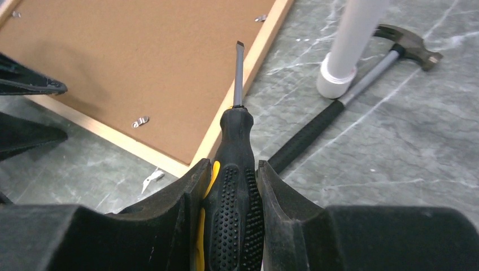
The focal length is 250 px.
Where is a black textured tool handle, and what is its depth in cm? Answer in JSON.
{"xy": [296, 145], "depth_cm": 25.8}
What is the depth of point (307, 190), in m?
0.26
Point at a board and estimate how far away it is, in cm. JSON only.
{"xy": [140, 55], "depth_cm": 33.2}
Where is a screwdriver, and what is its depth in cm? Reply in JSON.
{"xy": [230, 241], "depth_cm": 9.6}
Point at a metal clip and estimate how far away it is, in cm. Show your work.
Position in the image: (143, 119)
Opposite edges: (131, 126), (149, 117)
Span in pixels = √((149 − 131)² + (126 − 117)²) = 20 px
Actual span ≈ 2.4 cm
Depth = focal length × actual span ÷ span in pixels = 250 × 2.4 ÷ 20 = 30.0 cm
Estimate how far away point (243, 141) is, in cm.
13.2
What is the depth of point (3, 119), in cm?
29.9
